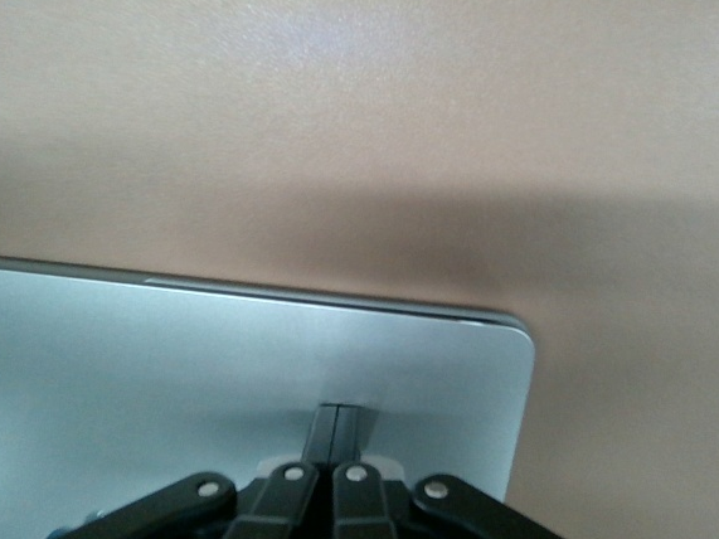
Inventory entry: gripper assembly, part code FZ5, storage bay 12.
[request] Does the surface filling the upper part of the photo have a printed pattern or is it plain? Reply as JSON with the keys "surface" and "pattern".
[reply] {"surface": "upper background", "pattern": "plain"}
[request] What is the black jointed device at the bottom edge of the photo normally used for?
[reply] Gripping and picking up objects
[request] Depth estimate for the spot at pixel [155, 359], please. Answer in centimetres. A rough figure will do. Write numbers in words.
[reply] sixteen centimetres
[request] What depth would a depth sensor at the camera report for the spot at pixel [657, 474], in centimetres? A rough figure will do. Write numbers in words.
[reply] eighteen centimetres
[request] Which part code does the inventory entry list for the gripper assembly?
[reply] The gripper assembly's part code is FZ5.
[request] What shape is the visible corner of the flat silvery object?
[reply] Rounded
